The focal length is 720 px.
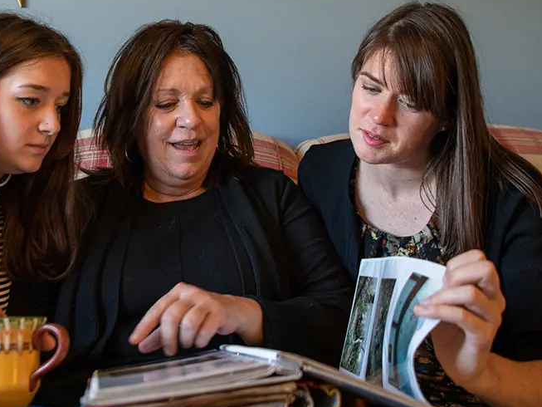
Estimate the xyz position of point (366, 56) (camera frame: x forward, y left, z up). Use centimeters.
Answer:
(130, -17, 26)

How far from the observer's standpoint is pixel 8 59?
1.09 m

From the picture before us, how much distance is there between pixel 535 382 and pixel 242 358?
0.40 meters

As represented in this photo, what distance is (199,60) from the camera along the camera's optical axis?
4.37 ft

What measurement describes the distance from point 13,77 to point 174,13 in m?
0.92

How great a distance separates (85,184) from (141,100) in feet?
0.65

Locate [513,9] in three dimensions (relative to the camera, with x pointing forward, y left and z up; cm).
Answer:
(210, -67, 54)

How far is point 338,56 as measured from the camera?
203 cm

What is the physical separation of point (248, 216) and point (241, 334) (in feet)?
0.81

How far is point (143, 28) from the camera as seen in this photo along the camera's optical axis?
1.35 m

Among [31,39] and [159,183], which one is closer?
[31,39]

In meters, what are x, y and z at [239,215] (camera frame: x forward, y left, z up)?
(1.29, 0.06, -0.02)

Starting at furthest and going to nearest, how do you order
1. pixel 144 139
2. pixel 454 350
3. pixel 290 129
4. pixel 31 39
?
pixel 290 129 > pixel 144 139 > pixel 31 39 > pixel 454 350

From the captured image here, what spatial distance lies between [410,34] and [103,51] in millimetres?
976

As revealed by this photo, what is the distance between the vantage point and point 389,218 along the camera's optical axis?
1.33 metres

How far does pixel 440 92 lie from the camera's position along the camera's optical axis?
3.99ft

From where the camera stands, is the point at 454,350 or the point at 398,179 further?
the point at 398,179

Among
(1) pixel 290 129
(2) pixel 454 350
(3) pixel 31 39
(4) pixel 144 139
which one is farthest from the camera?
(1) pixel 290 129

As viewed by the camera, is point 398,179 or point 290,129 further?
point 290,129

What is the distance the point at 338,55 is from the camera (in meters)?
2.03

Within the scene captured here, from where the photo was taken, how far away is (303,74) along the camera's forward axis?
6.63 ft

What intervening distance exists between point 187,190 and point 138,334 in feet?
1.48

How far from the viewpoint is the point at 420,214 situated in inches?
51.8
